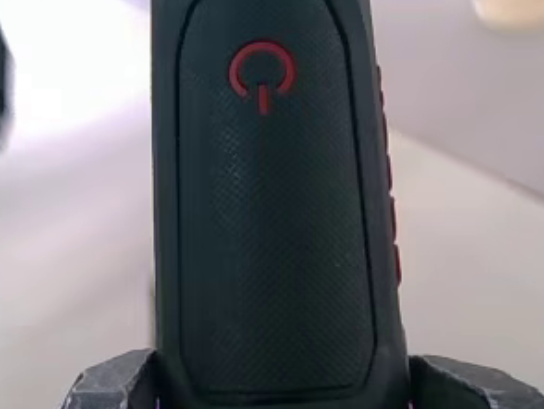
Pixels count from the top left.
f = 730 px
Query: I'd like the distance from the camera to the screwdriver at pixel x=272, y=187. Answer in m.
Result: 0.091
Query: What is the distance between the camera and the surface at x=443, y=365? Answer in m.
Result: 0.085
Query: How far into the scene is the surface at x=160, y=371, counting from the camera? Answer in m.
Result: 0.089
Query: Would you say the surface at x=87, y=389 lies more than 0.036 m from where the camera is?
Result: yes
